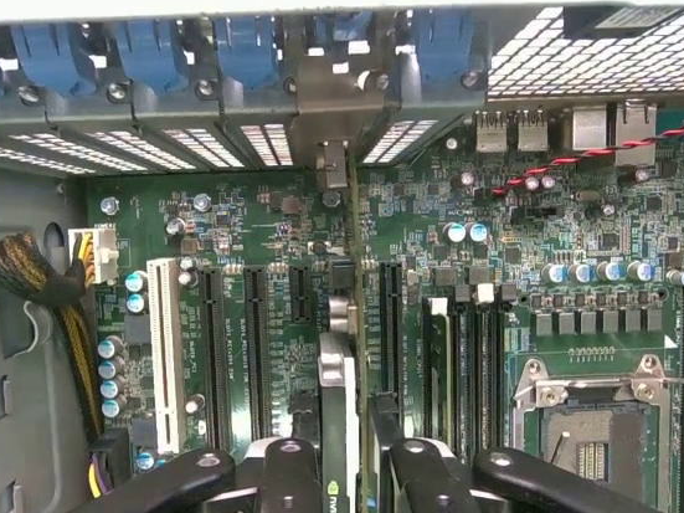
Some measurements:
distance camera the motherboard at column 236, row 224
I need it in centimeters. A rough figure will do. ~22 cm
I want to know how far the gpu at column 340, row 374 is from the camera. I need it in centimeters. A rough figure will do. ~15 cm
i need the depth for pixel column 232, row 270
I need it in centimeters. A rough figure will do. ~22 cm
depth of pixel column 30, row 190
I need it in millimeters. ~182 mm
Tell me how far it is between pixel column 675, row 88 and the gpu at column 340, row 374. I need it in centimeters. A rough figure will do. ~17 cm
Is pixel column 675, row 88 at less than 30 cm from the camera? yes
